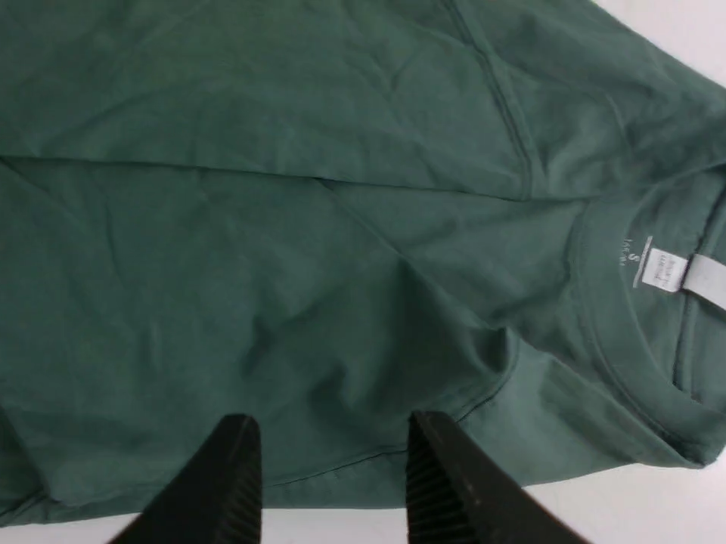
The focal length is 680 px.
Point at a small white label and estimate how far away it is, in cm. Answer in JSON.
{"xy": [665, 267], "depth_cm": 37.0}
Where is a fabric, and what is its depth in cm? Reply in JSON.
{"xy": [191, 210], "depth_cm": 35.3}
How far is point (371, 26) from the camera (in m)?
0.374
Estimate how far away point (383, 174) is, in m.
0.364
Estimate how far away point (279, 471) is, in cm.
33.9
